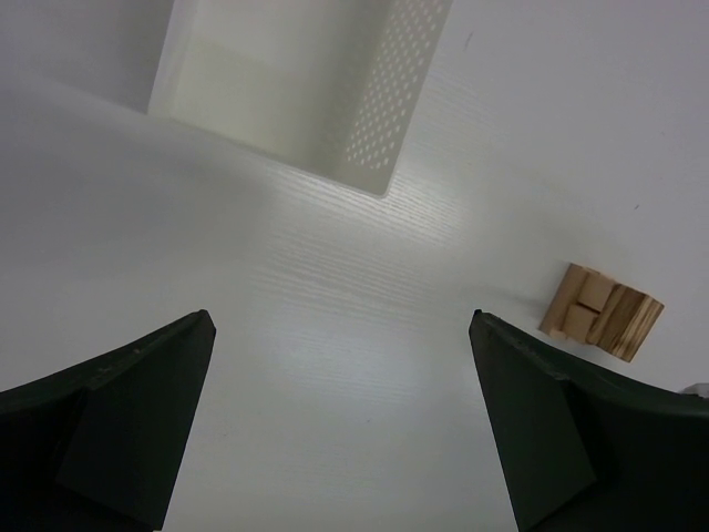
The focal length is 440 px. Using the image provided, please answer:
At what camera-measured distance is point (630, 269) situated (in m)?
0.45

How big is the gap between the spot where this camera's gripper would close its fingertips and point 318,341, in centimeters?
21.3

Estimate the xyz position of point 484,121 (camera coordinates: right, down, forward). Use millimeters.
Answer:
(101, -116, 346)

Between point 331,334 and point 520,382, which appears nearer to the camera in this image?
point 520,382

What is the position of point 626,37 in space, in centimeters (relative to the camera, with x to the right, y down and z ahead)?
(22.8, -19.5, 36.6)

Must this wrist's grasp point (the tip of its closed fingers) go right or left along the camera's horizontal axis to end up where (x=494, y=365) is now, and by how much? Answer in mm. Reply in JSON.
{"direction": "right", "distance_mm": 45}

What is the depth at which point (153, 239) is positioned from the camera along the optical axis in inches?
11.45

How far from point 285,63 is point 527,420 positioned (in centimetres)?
26.5

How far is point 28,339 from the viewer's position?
284 mm

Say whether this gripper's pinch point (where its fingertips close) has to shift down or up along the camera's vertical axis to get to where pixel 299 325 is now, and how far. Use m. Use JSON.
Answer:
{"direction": "down", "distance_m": 0.028}

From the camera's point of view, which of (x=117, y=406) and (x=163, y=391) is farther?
(x=163, y=391)

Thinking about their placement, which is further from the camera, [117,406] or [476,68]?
[476,68]

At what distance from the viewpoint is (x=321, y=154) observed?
12.19 inches

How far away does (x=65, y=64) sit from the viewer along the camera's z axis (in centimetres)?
24.7

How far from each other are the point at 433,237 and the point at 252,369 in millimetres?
182

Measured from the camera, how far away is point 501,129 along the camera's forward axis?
353 millimetres

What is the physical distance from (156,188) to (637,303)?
0.39 metres

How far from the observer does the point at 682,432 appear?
5.2 cm

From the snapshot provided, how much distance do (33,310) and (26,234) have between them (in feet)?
0.17

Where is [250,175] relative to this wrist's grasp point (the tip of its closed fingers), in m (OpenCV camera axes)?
(-0.068, -0.081, 0.150)

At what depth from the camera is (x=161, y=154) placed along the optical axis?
0.909ft

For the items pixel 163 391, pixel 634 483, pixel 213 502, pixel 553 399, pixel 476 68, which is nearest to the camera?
pixel 634 483

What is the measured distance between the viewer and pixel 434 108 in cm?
32.9

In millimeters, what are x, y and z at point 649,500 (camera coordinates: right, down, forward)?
(42, 34, 62)

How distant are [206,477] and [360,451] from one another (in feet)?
0.45

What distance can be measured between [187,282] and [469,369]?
26.9 cm

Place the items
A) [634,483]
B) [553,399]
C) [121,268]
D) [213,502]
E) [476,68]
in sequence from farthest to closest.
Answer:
[213,502] > [476,68] > [121,268] > [553,399] > [634,483]
